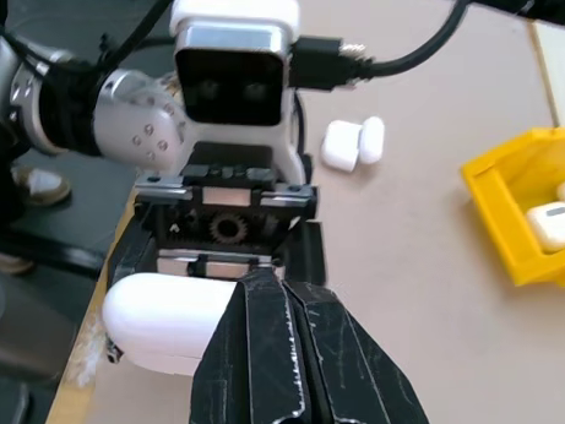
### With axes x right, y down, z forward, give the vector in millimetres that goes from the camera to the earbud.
(96, -103, 428)

